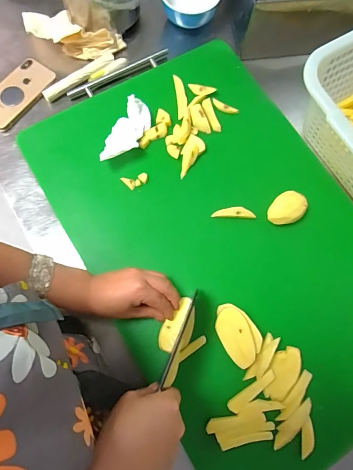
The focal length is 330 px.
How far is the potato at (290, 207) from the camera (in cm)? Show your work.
Opposite edges: (268, 208), (307, 208)
Actual size: about 6.1 cm
Size in pixels = 307 - 268 = 39 px
Depth = focal length * actual size / size in pixels = 330 * 6.1 / 39 = 51.6 cm
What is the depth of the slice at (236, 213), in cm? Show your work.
Opposite edges: (210, 215), (256, 216)
Actual size: about 7.1 cm
Size in pixels = sqrt((256 - 210)^2 + (216 - 215)^2) = 46 px
Depth = focal length * actual size / size in pixels = 330 * 7.1 / 46 = 50.9 cm
